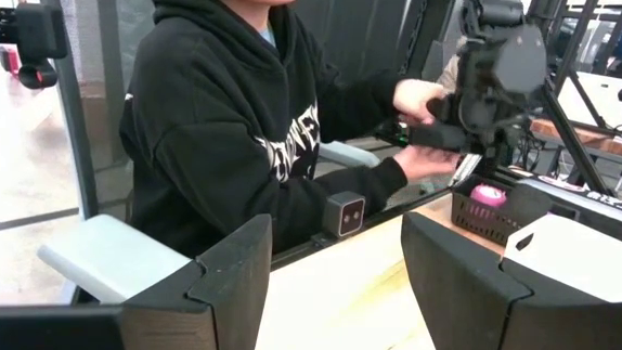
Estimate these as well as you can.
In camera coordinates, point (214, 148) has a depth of 402 mm.
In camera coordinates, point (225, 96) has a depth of 425 mm.
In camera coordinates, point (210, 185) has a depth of 411 mm.
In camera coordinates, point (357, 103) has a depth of 596 mm.
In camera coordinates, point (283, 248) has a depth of 448 mm.
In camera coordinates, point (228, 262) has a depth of 73 mm.
